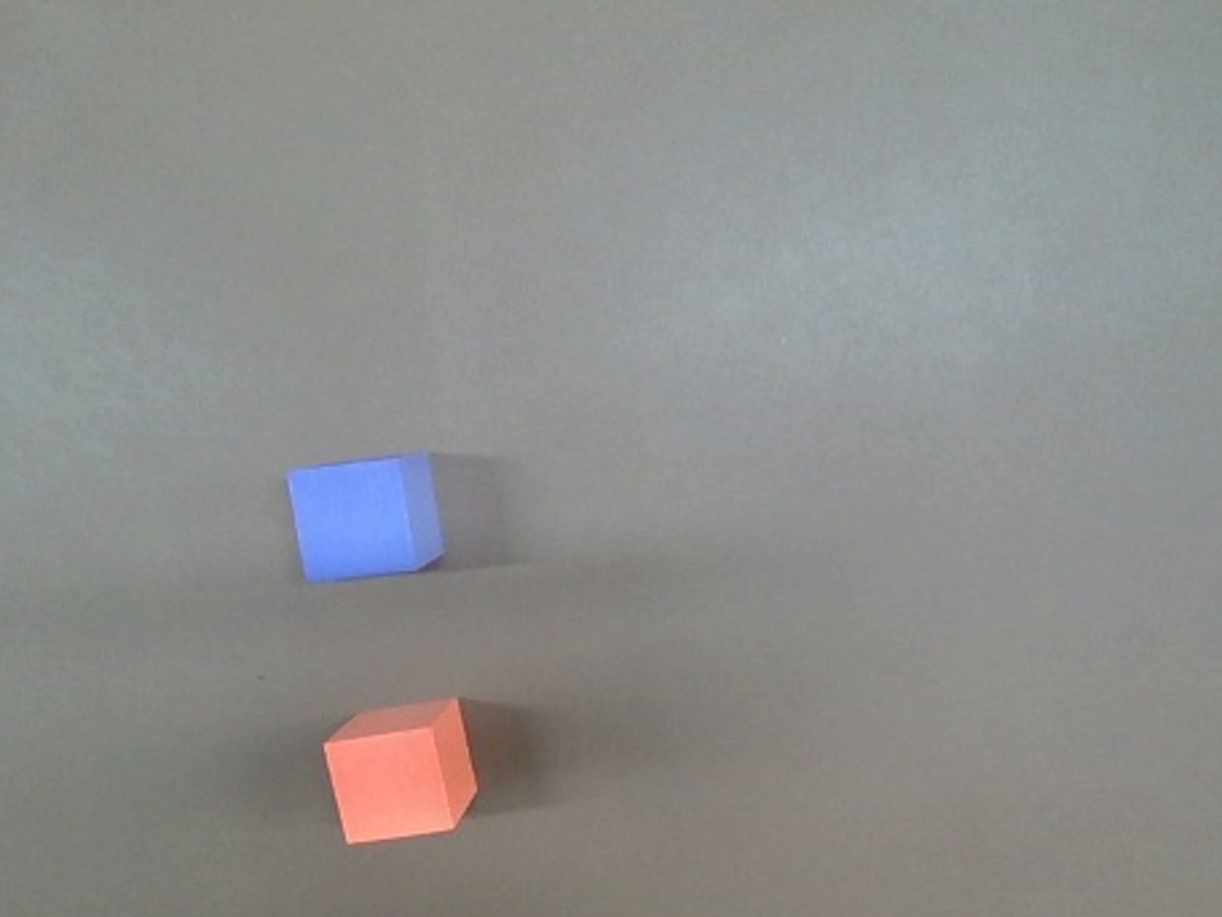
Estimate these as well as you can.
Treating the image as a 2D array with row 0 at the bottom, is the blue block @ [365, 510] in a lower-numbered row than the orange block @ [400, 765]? No.
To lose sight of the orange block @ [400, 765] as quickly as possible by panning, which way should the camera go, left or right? Right.
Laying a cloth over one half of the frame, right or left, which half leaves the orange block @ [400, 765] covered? Left.
